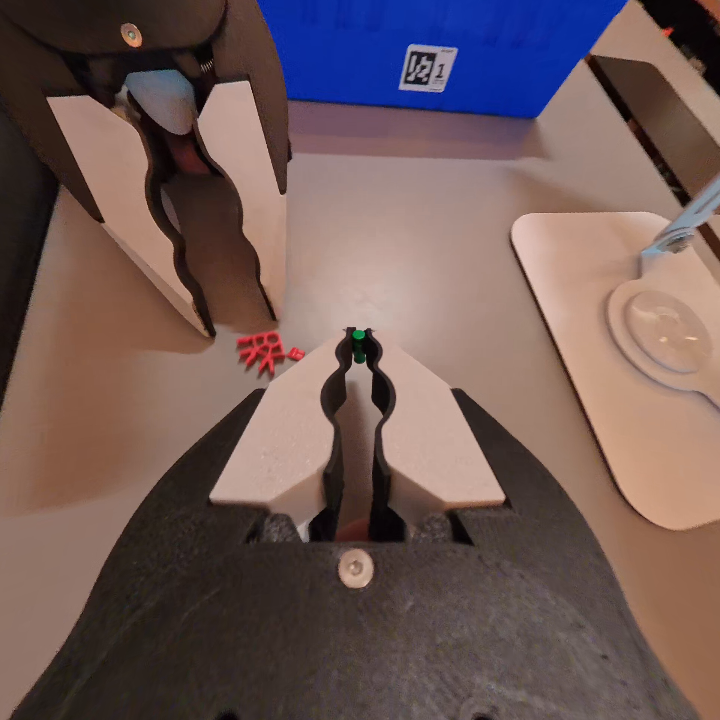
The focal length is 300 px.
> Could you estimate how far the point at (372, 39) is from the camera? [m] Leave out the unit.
0.22
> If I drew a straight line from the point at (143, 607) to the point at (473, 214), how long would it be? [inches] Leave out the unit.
11
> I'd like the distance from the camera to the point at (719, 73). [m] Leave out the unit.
1.25
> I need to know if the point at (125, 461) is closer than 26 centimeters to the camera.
Yes
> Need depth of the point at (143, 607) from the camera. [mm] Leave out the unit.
45
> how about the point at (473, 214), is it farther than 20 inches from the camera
No
